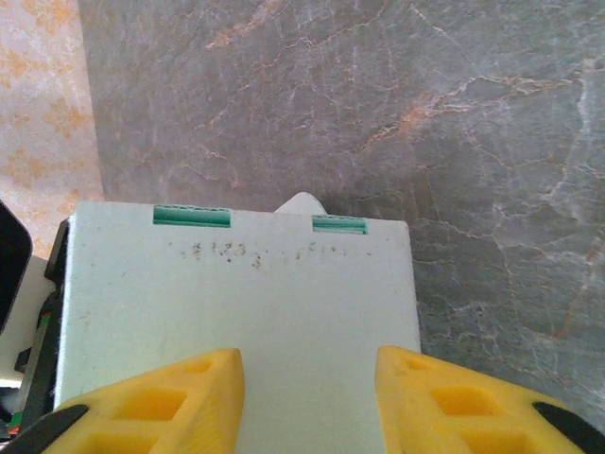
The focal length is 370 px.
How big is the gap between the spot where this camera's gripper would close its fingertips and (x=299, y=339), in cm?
0.9

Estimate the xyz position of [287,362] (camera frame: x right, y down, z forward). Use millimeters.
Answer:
(-5, 37, 99)

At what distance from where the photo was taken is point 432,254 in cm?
16.7

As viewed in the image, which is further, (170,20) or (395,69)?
(170,20)

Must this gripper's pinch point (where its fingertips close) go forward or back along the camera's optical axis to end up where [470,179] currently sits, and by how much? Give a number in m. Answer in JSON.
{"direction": "forward", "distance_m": 0.054}

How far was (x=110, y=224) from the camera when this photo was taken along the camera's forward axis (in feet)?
0.304

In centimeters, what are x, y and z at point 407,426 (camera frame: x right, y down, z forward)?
(1.8, 3.7, 6.7)

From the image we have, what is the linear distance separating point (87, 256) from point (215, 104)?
215 millimetres

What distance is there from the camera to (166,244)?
9.6cm

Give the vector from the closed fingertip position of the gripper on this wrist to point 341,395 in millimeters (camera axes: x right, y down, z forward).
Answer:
(9, 12, 8)

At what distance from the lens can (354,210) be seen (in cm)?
19.7

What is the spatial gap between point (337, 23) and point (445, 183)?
0.313 feet

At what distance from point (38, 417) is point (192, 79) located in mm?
258

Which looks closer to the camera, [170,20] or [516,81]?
[516,81]

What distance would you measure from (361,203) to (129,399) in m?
0.145

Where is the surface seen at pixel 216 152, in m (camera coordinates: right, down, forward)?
(-0.072, -0.057, 0.294)

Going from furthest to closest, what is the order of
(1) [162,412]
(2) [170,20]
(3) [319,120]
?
(2) [170,20] → (3) [319,120] → (1) [162,412]

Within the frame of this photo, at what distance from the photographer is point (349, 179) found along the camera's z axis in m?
0.195

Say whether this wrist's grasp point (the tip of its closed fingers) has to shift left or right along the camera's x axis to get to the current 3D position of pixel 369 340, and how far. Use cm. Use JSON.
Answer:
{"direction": "right", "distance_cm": 1.8}

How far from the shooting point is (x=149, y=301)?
9.3 centimetres

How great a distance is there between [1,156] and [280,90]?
51.4 cm

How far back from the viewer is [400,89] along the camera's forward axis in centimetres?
16.2

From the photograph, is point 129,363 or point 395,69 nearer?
point 129,363

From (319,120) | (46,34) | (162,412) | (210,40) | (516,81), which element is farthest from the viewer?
(46,34)

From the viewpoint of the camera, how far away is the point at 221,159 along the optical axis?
0.950 feet

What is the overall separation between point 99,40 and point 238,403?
0.518 metres

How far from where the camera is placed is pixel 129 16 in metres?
0.373
